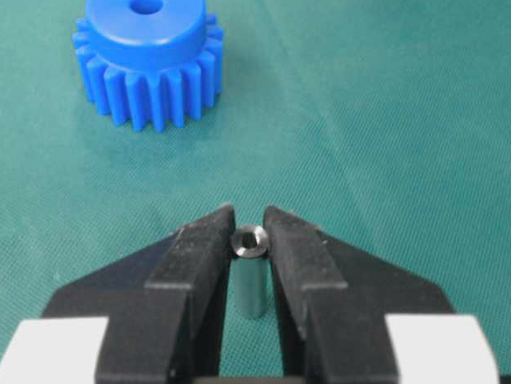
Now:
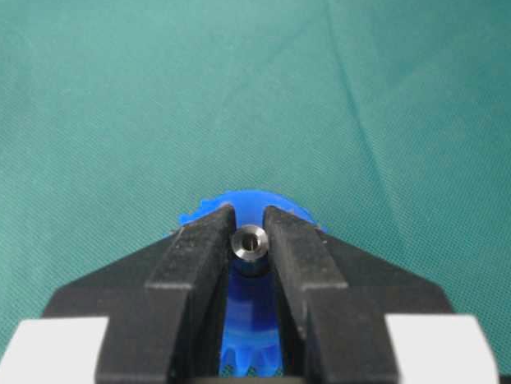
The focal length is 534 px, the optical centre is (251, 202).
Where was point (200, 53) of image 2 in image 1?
out of view
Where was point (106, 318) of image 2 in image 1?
on the gripper
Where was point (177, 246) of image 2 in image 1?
on the gripper
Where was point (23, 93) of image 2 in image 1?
out of view
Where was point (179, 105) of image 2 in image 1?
out of view
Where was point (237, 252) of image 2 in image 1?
moved
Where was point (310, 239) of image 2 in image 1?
on the gripper
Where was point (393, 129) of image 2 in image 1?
out of view
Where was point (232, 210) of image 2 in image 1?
on the gripper
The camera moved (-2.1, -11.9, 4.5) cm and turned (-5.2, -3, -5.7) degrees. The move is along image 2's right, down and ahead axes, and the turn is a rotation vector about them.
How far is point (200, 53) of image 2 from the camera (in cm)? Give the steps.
Same point in image 1: out of view, so can't triangulate
Depth by eye ≈ 26.4 cm
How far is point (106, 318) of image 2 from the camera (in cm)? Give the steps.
Same point in image 1: it moves with the camera, so can't triangulate
Depth by eye ≈ 7.9 cm
